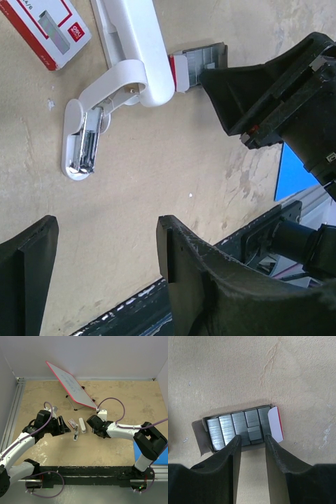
Q1. hmm, the stapler at (134, 48)... left of my hand or right?
A: left
B: right
A1. B

Q2. How far forward along the approach axis does the stapler at (134, 48) sit relative to the gripper's fingertips?
A: 20.5 cm
B: 12.8 cm
A2. B

